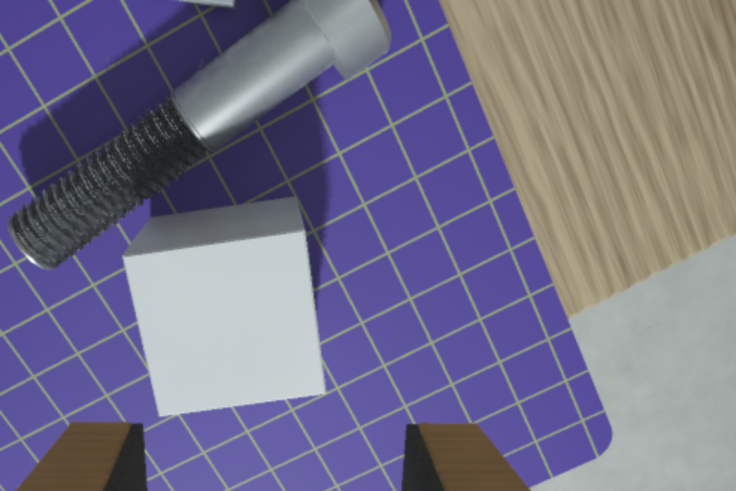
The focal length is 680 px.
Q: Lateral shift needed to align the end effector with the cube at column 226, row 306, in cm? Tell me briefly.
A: Just about 1.3 cm left.
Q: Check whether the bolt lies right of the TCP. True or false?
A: False.
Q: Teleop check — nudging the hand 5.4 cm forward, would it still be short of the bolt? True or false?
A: True.
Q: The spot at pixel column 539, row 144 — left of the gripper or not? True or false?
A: False.
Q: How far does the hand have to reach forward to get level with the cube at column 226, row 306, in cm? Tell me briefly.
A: 7.4 cm or so.
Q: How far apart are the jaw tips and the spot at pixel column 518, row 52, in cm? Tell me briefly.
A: 15.5 cm in a straight line.
